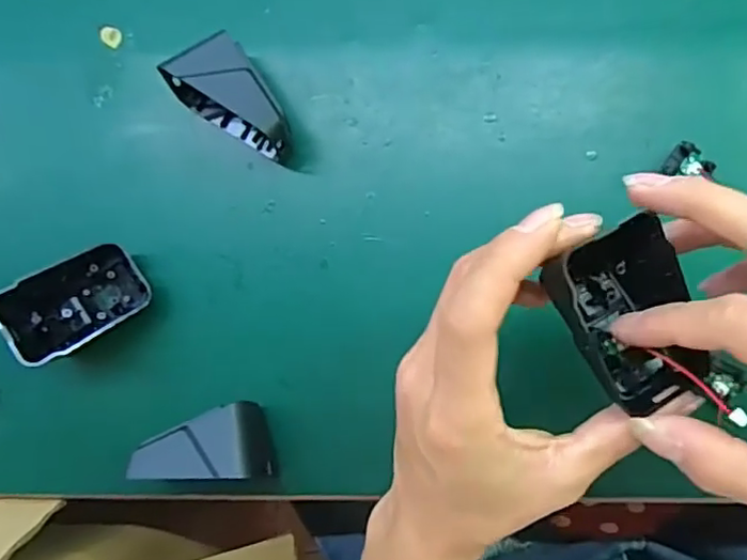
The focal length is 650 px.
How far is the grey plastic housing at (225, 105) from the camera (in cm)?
34.0
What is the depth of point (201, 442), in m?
0.32
